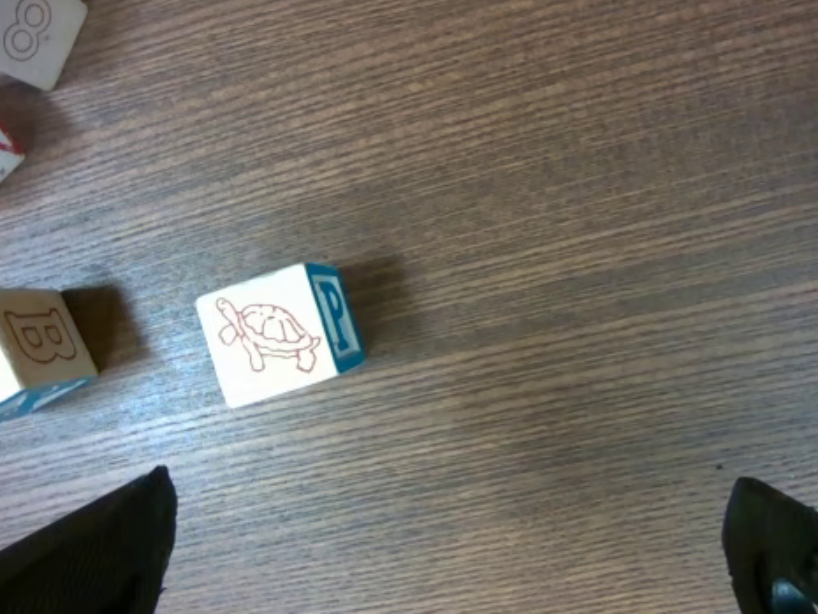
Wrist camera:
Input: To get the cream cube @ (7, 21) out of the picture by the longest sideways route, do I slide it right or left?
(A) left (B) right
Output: B
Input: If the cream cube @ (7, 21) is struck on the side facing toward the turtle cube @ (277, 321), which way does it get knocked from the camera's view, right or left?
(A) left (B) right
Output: A
